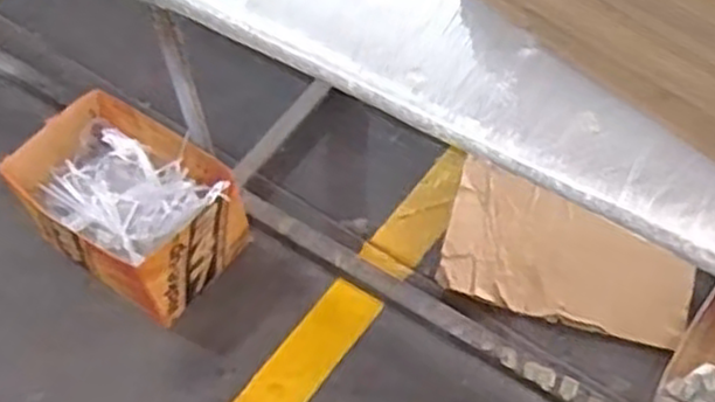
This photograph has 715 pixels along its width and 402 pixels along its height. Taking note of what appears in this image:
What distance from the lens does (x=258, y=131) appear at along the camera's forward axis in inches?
69.98

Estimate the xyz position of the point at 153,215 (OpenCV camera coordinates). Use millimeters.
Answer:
(-384, 27, 1616)

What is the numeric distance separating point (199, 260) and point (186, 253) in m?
0.05

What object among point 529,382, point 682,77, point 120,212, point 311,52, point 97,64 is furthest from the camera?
point 97,64

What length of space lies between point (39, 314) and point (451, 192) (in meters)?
0.84

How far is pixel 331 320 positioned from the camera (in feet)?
5.22

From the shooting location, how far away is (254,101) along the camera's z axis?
1771 mm

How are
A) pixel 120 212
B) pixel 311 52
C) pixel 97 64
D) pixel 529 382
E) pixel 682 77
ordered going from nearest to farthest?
1. pixel 682 77
2. pixel 311 52
3. pixel 529 382
4. pixel 120 212
5. pixel 97 64

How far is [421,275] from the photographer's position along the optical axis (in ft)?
5.32

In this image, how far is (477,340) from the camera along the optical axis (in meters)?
1.50

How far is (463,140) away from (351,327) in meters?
0.71

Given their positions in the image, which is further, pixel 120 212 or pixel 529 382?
pixel 120 212

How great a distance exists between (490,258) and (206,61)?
690mm

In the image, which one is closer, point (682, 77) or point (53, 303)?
point (682, 77)

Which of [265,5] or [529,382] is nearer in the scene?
[265,5]

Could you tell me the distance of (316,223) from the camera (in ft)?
5.65

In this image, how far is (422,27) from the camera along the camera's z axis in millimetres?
991

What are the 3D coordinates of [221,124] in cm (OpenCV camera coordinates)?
(-28.2, -15.9, 177.1)

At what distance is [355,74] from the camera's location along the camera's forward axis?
97.9 cm

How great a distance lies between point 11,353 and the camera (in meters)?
1.60

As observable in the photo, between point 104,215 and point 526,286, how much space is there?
80.6cm

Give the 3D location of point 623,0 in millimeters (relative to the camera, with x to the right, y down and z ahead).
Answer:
(244, -184, 775)

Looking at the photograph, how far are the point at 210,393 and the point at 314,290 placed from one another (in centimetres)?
27.0
